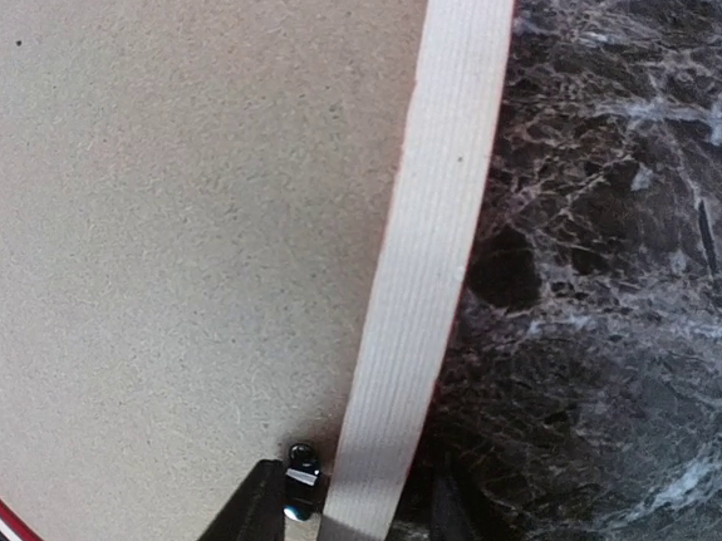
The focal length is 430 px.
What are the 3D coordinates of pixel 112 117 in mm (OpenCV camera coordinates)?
(-68, -41, 99)

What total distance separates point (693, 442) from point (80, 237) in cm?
17.6

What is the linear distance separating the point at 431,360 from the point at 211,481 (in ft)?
0.242

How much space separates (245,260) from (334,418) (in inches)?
1.64

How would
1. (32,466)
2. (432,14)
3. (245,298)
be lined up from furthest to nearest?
1. (32,466)
2. (245,298)
3. (432,14)

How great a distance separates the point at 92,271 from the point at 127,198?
0.026m

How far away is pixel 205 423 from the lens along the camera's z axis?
104mm

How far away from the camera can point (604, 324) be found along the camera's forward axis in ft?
0.277

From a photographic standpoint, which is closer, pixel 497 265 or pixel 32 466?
pixel 497 265

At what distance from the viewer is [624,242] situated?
8.1 cm

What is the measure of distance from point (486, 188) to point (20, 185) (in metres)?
0.146

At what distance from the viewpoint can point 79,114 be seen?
4.02 inches

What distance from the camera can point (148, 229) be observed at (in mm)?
100

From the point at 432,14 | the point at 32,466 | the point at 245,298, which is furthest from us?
the point at 32,466

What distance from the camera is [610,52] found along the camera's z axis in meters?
0.075

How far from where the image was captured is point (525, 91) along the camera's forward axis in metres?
0.082

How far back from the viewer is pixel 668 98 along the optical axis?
0.240 feet

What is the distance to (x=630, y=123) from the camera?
0.077 meters

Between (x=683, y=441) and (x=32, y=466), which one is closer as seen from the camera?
(x=683, y=441)

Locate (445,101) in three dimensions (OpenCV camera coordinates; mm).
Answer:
(16, -32, 77)

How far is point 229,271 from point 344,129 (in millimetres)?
41

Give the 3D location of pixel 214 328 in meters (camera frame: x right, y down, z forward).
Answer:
(-0.035, 0.014, 0.099)
